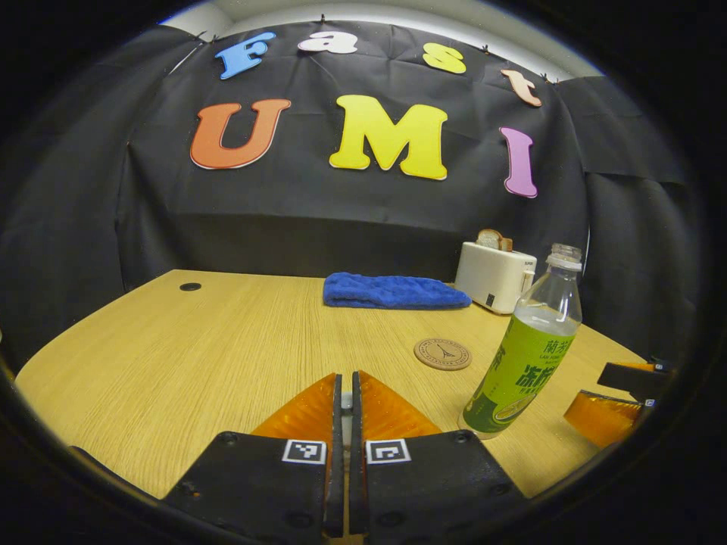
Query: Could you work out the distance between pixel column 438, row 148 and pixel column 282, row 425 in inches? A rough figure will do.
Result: Best guess: 29 inches.
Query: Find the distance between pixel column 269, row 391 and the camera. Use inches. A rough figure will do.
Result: I'd say 8 inches.
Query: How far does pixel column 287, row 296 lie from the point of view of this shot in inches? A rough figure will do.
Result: It's 19 inches away.
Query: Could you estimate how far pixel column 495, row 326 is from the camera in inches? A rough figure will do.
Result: Somewhere near 17 inches.
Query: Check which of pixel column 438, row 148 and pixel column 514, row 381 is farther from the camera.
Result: I'd go with pixel column 438, row 148.
